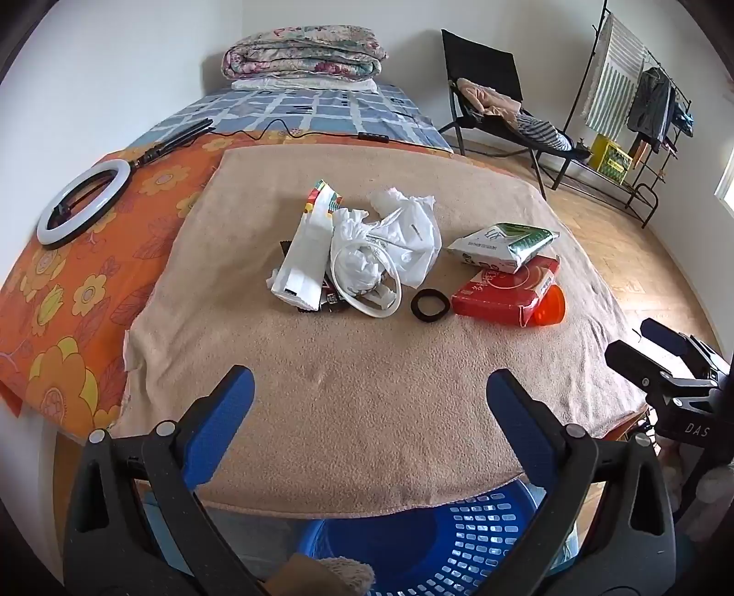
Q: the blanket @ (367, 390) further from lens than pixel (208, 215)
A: No.
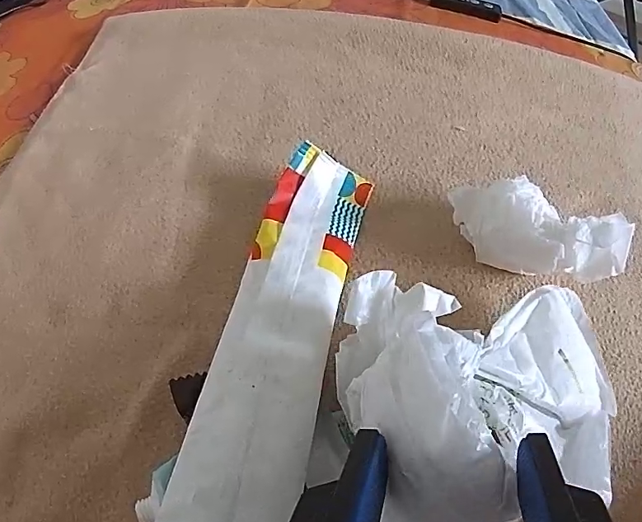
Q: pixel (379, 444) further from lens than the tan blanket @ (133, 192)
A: No.
